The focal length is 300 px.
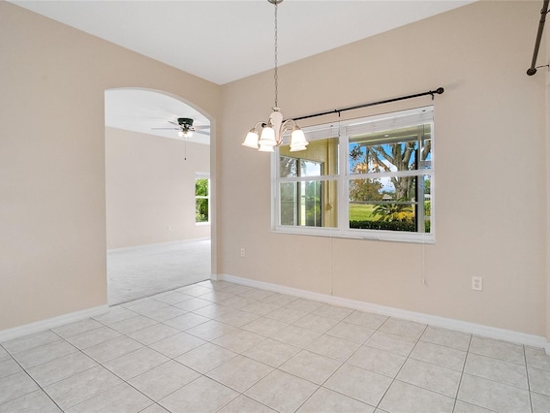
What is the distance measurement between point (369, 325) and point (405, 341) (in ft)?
1.32

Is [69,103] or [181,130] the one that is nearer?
[69,103]

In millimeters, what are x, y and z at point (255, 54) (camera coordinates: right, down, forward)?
(-240, -1846, 3642)

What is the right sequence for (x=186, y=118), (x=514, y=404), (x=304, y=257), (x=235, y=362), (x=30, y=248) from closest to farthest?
(x=514, y=404)
(x=235, y=362)
(x=30, y=248)
(x=304, y=257)
(x=186, y=118)

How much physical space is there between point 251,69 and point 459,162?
9.27ft

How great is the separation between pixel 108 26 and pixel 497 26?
3.66 m

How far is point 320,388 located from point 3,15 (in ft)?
13.1

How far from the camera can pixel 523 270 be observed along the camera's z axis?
247 cm

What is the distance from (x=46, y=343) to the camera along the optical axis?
103 inches

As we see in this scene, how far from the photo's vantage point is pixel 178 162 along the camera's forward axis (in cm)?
845

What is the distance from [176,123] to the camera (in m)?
6.49

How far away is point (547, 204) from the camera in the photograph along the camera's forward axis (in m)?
2.32

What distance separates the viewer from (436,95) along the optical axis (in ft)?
9.34

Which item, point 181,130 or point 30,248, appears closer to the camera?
point 30,248

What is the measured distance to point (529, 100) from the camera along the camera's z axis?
95.5 inches

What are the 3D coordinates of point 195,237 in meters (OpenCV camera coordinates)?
(-2.39, 0.91, 8.99)

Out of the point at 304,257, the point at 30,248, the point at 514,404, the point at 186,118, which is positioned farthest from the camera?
the point at 186,118

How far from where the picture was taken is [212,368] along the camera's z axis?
2172 mm

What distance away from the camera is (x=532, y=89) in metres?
2.41

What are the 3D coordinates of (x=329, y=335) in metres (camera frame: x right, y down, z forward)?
(0.50, 1.17, 2.69)

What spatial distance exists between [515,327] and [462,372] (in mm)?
854

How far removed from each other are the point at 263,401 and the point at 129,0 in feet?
11.0

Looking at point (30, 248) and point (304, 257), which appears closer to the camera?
point (30, 248)
